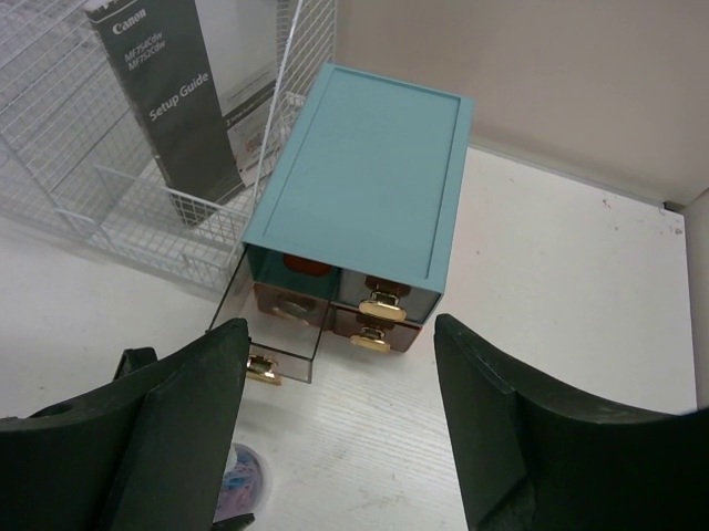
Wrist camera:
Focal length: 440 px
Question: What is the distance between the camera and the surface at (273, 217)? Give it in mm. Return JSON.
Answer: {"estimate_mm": 354}

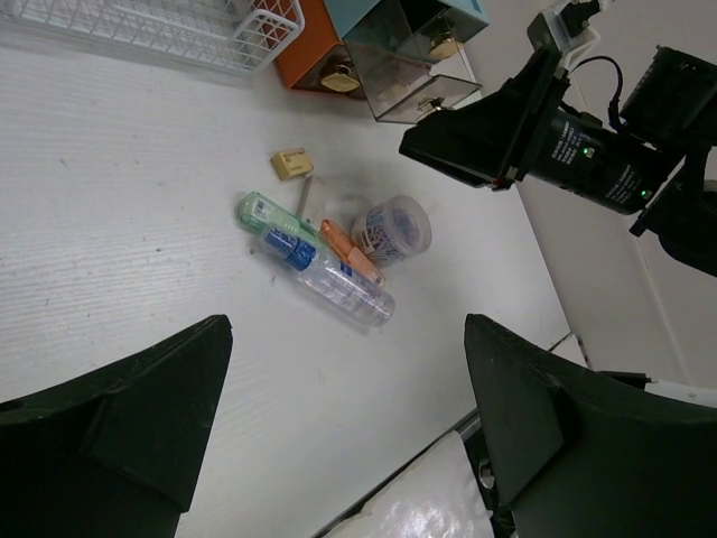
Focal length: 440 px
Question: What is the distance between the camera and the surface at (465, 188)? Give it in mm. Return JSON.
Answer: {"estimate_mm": 623}

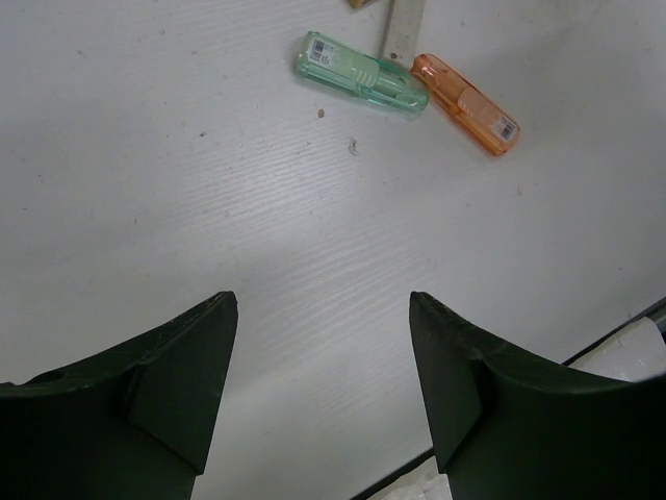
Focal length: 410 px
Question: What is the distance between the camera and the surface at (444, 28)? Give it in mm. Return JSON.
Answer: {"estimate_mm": 277}

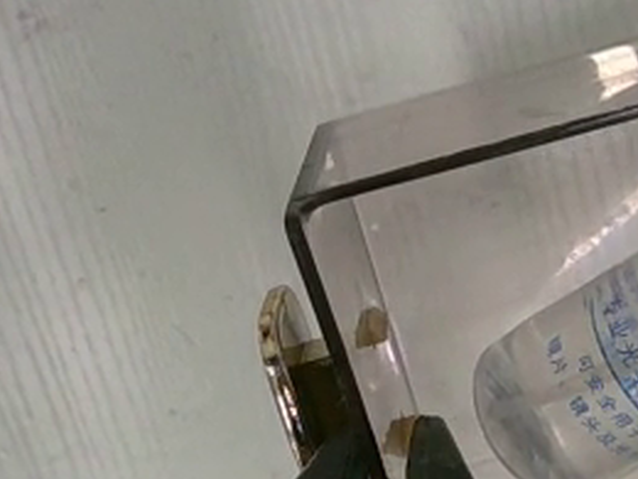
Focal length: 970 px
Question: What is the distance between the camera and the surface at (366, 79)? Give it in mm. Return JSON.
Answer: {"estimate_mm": 257}

